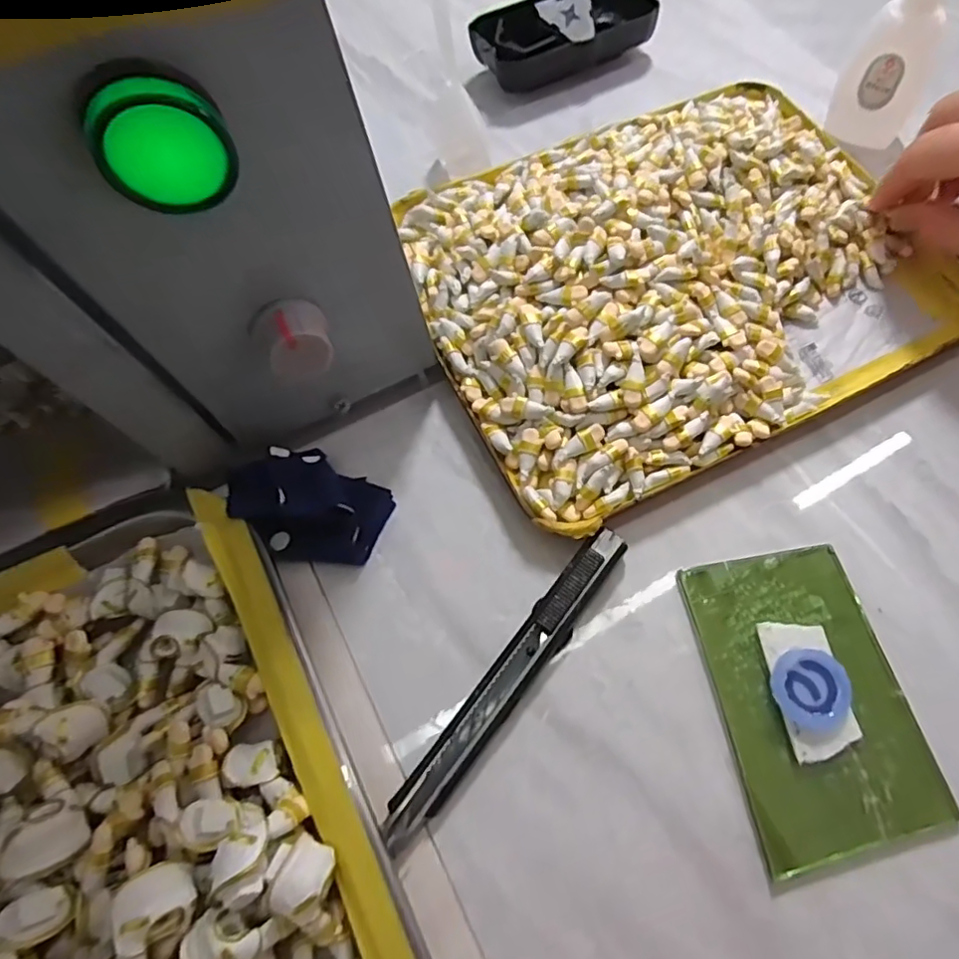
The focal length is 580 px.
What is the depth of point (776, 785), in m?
0.208
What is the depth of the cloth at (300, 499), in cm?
23.3
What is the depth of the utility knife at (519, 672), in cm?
21.4
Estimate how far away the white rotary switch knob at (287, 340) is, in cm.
19.4
